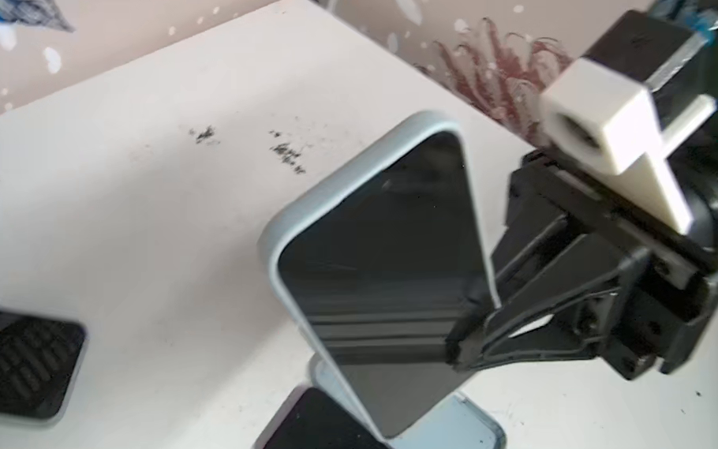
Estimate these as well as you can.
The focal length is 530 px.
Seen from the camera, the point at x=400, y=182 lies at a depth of 16.3 cm.
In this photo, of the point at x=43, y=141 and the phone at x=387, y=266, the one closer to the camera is the phone at x=387, y=266.
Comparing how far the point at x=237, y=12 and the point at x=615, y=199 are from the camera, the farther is the point at x=237, y=12.
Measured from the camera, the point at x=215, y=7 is 69.3 cm away.
